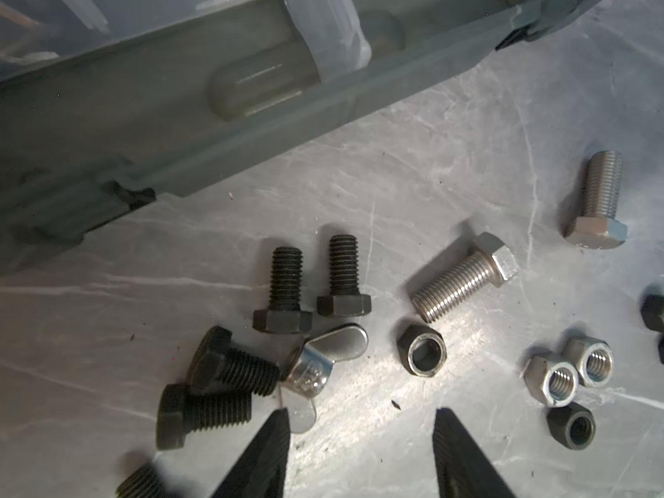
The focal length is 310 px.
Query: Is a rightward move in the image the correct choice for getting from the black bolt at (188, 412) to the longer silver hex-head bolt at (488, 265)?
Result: Yes.
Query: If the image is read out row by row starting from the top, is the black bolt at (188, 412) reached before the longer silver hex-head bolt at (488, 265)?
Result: No.
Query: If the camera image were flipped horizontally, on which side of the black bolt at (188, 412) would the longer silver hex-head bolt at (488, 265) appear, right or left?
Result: Left.
